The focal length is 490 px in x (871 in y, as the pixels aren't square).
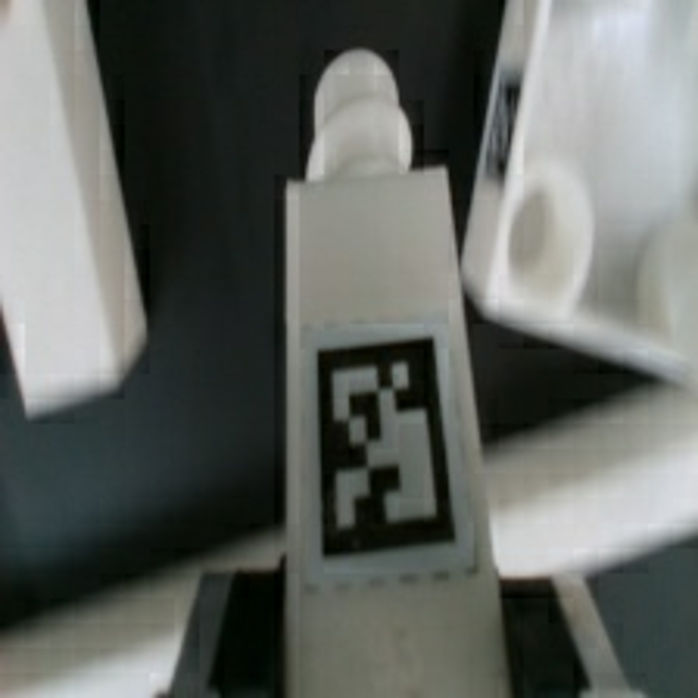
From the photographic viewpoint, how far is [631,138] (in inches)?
7.49

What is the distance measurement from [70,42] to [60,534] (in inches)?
4.40

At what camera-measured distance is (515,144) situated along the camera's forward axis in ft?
0.526

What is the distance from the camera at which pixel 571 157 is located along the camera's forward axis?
19.0 centimetres

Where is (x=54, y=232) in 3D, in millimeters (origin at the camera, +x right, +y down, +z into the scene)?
(-93, -20, 154)

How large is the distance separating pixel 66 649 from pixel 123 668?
29 millimetres

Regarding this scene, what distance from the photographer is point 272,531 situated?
20.9 cm

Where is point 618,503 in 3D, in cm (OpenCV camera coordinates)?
(10.0, 3.4, 18.7)

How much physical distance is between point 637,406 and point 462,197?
94 mm

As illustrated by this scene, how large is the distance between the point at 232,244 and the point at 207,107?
2.9cm

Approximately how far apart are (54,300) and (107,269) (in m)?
0.016

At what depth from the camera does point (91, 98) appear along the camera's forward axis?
0.546 feet

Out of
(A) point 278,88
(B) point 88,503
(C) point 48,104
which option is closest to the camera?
(C) point 48,104

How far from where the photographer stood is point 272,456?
203 millimetres

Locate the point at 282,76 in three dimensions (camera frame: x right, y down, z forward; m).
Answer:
(-0.026, -0.054, 0.178)

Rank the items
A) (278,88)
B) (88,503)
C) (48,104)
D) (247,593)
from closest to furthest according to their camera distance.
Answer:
(247,593), (48,104), (278,88), (88,503)

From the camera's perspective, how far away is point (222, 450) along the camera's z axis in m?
0.201

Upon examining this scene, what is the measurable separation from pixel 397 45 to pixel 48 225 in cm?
12.1

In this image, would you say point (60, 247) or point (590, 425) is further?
point (590, 425)

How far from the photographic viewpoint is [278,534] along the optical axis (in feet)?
0.682

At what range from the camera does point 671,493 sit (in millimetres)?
188

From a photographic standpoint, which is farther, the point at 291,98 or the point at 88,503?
the point at 88,503
